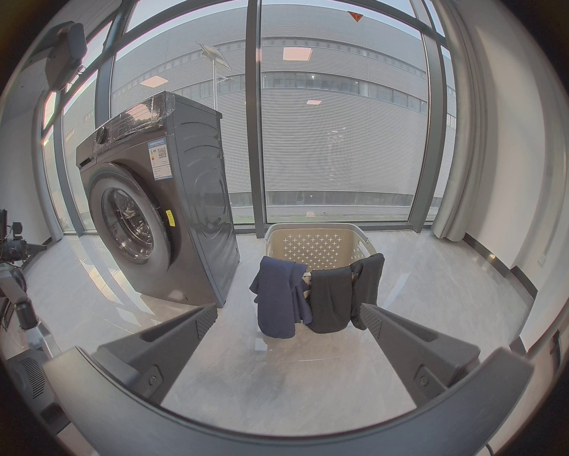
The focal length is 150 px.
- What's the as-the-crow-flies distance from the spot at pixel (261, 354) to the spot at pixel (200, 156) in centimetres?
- 75.4 centimeters
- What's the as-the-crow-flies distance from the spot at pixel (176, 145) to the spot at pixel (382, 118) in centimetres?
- 134.9 centimeters
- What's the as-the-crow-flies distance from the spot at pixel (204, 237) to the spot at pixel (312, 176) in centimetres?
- 90.6 centimeters
